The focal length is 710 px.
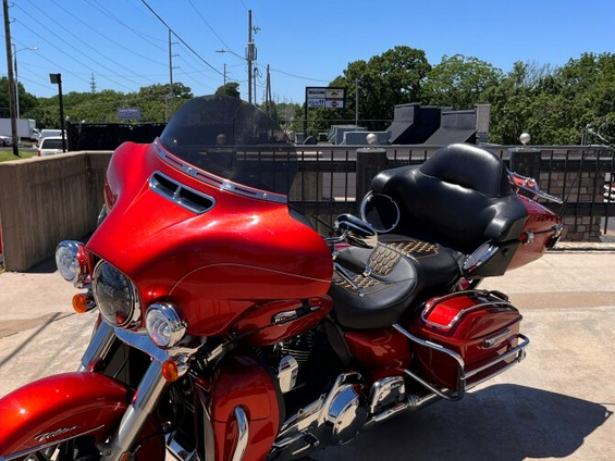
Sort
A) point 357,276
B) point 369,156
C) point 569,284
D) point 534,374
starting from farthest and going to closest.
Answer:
point 369,156 > point 569,284 > point 534,374 > point 357,276

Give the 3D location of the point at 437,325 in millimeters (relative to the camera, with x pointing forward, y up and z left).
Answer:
(3673, -496, -671)

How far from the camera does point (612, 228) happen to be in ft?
74.4

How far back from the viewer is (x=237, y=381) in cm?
263

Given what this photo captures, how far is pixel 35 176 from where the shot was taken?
320 inches

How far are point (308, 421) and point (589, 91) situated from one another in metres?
57.5

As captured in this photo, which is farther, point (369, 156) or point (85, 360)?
point (369, 156)

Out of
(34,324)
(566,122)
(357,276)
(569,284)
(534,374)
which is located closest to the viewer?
(357,276)

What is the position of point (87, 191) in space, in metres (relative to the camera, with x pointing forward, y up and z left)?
(10.07, 0.55, 3.16)

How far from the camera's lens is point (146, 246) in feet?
7.85

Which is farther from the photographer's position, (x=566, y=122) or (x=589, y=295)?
(x=566, y=122)

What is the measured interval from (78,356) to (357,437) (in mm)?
2250

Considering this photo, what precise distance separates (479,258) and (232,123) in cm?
190

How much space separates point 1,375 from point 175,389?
95.9 inches

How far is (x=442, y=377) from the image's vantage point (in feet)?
12.3

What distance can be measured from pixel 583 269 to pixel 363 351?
5.27 m

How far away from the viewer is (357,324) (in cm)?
333

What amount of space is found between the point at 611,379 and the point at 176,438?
3264 millimetres

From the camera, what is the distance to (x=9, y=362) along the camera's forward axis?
16.2ft

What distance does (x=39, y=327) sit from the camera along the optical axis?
19.0 feet

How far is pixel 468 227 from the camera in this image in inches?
167

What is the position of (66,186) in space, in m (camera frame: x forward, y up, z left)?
(9.26, 0.58, 3.18)

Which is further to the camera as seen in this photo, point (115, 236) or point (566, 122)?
point (566, 122)
